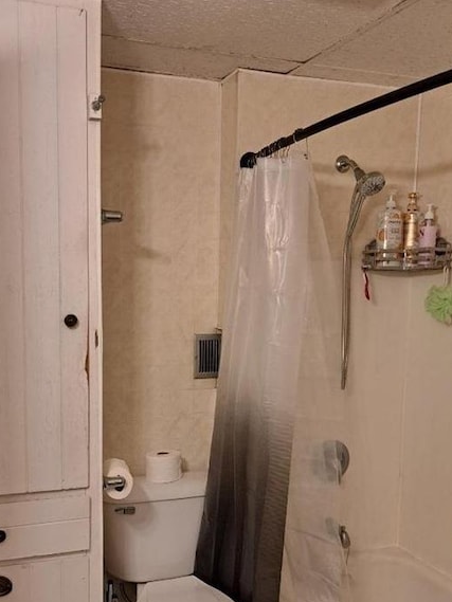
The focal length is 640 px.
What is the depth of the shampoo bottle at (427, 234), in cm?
226.2
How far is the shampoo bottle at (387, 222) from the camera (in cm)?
230.3
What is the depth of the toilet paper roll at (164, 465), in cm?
225.6
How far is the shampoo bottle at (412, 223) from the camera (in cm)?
228.3
